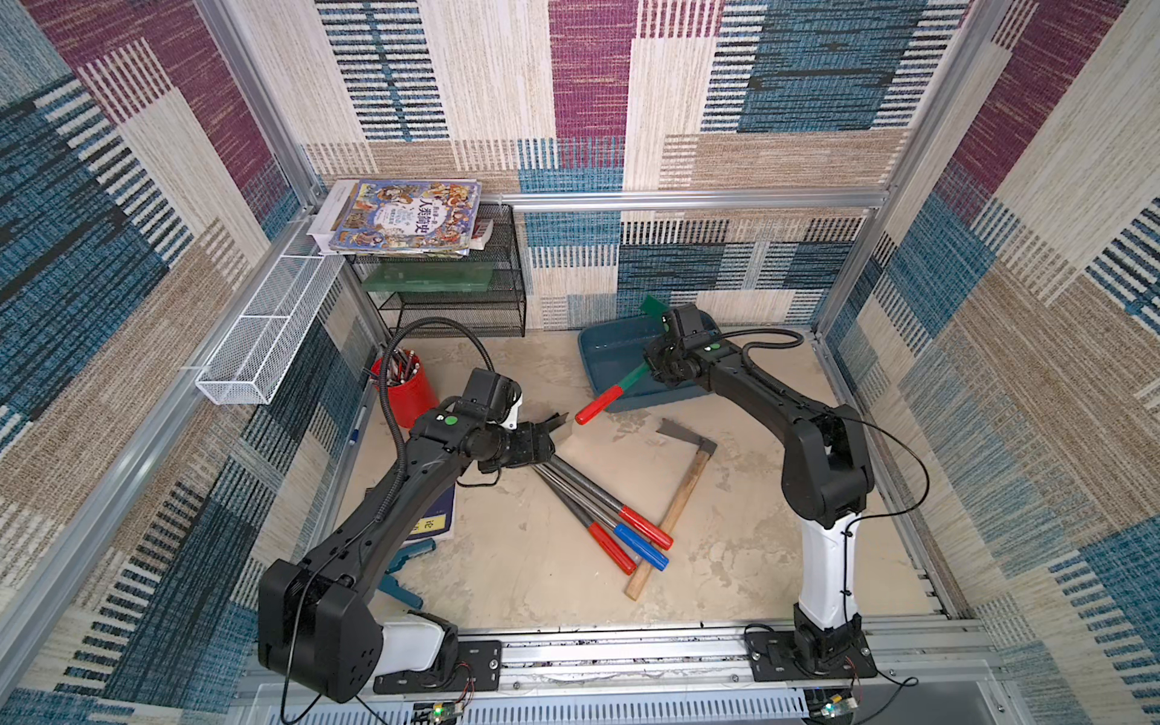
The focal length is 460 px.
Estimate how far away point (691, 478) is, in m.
0.939
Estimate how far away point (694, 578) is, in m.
0.840
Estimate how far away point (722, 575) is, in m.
0.845
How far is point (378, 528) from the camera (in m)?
0.457
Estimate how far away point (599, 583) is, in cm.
84.0
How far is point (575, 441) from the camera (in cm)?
101.3
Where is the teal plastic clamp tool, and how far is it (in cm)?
(391, 586), 81.9 cm
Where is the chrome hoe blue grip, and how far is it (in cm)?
(641, 546), 82.1 cm
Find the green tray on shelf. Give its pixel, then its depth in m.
(385, 276), 1.010 m
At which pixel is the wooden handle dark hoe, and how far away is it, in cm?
(706, 447), 98.2 cm
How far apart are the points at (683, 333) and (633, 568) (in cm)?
43.4
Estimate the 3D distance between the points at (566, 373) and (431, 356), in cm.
35.6
